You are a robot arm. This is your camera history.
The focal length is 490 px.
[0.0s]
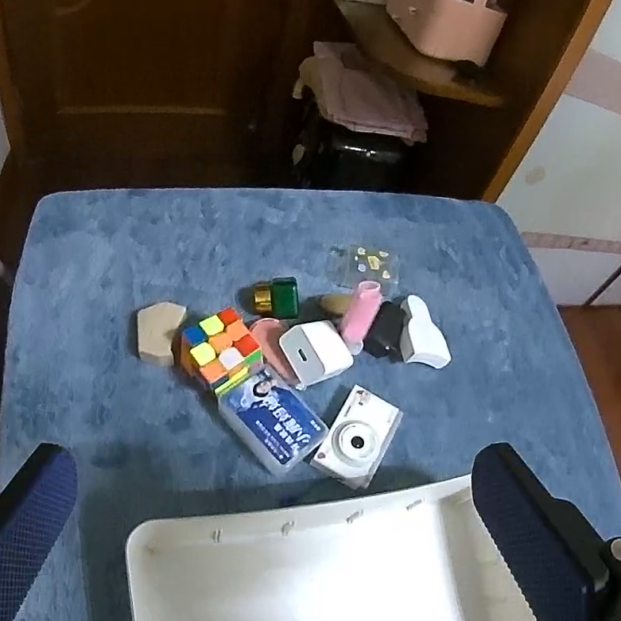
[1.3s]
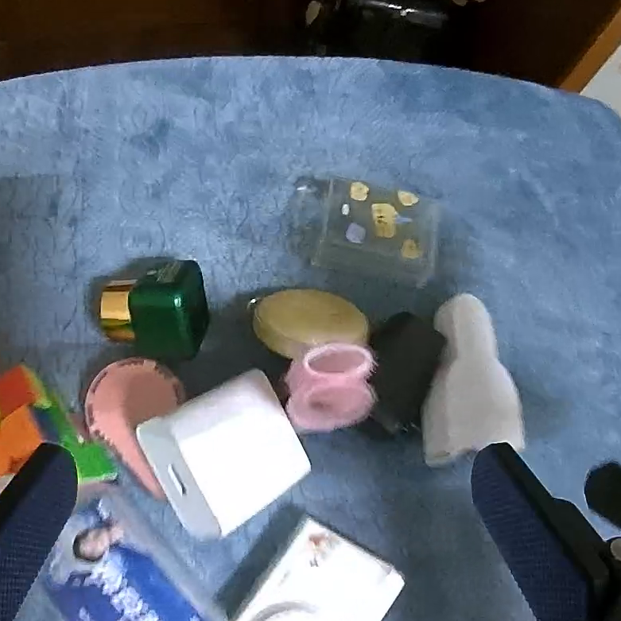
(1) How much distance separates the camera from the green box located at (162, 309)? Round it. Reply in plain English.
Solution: About 20 cm from the camera.
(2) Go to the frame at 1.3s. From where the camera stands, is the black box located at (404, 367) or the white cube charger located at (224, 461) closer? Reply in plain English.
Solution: The white cube charger is the nearer one.
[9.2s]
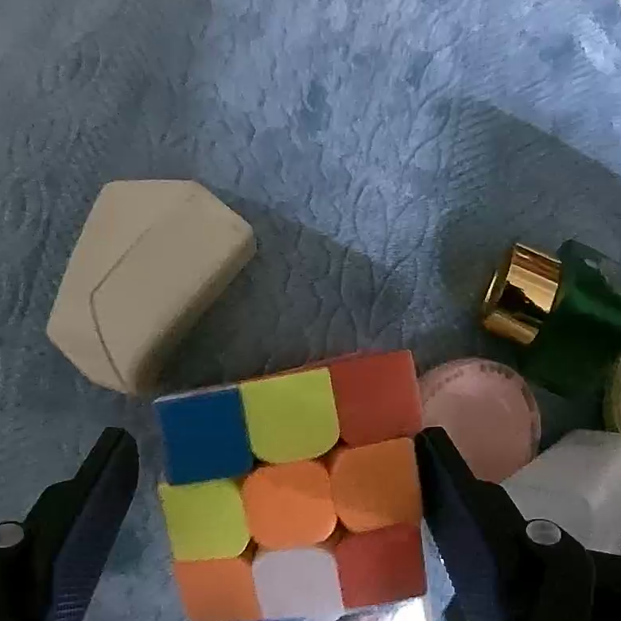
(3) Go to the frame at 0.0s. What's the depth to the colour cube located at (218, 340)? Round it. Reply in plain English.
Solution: The depth is 42 cm.
